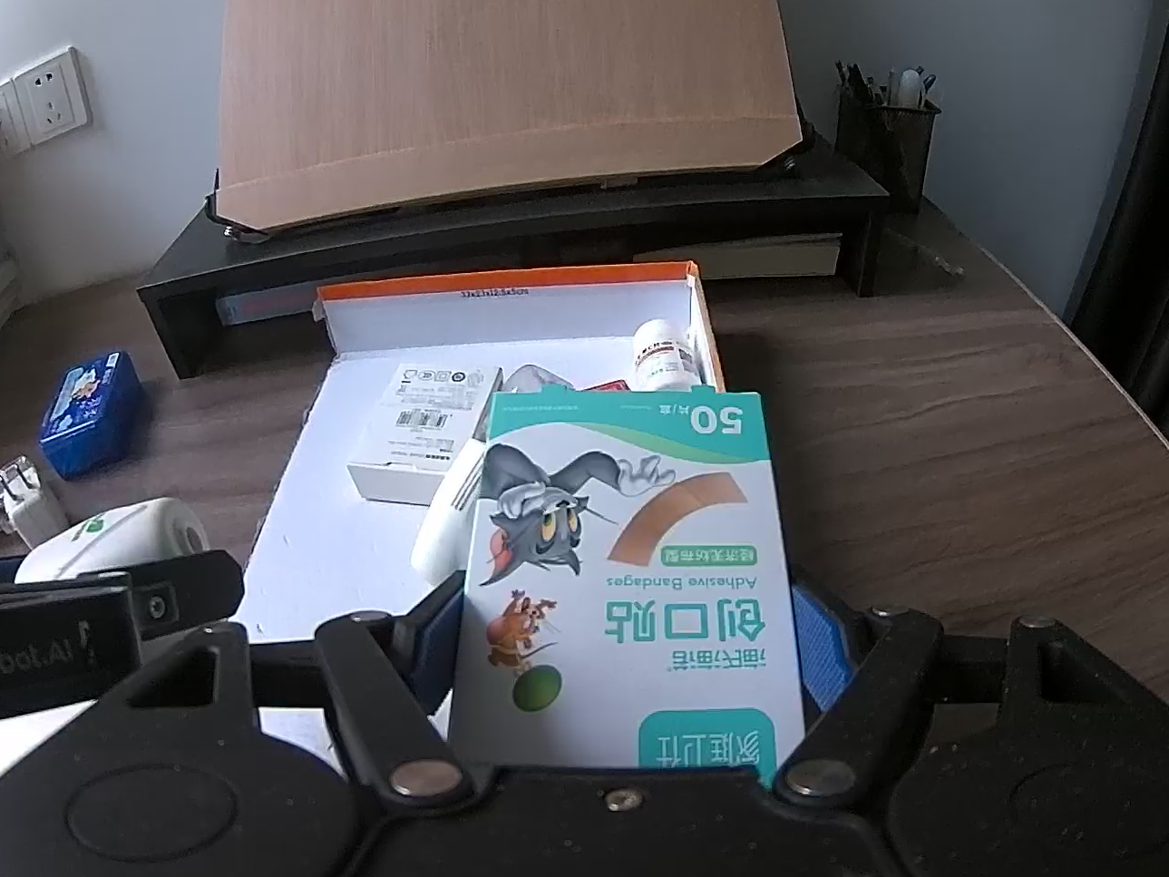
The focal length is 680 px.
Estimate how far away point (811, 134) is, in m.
0.402
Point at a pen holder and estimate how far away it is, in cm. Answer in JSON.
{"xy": [889, 141], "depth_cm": 50.6}
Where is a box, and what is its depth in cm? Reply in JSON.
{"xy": [627, 613], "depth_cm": 12.2}
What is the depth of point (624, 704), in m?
0.111
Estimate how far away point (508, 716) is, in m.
0.109
